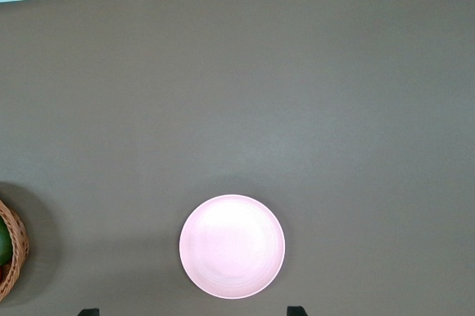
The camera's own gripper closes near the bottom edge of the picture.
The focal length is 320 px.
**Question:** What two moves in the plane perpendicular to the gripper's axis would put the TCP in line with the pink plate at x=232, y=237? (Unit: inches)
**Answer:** 1.9 in to the right, 2.6 in down

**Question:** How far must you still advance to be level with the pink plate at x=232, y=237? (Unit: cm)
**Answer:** 43.8 cm

